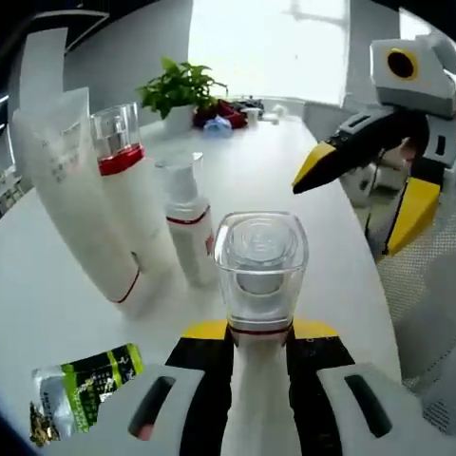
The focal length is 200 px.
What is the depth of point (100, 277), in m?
0.111
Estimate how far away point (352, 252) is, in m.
0.229
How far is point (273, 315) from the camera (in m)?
0.072
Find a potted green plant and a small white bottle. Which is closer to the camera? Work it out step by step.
Potted green plant: pixel (181, 89), depth ≈ 60.3 cm
Small white bottle: pixel (188, 208), depth ≈ 12.6 cm
Depths: 12.6 < 60.3
Answer: small white bottle
